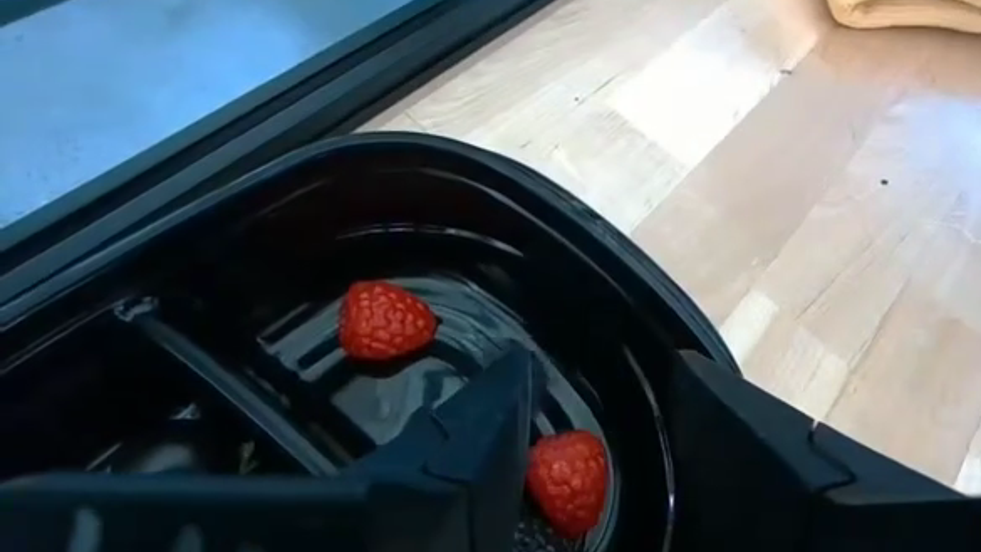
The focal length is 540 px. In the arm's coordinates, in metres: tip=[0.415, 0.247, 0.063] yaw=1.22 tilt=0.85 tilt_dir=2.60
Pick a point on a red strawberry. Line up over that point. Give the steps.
Red strawberry: at (567, 458)
Where the gripper would land: (542, 429)
Error right in the image ≈ 0.006 m
Error up in the image ≈ -0.008 m
Image right, in the arm's axes = (cos(yaw), sin(yaw)) = (cos(1.22), sin(1.22)) = (0.344, 0.939)
Image up, in the arm's axes = (-sin(yaw), cos(yaw)) = (-0.939, 0.344)
Move = error right · image right + error up · image up = 0.006 · (0.344, 0.939) + (-0.008) · (-0.939, 0.344) = (0.010, 0.003) m
Target = tip + move = (0.415, 0.247) + (0.010, 0.003) = (0.425, 0.250) m
Length of the move = √(0.010² + 0.003²) = 0.010 m
Lined up already (within 0.02 m)? 0.010 < 0.02, so yes
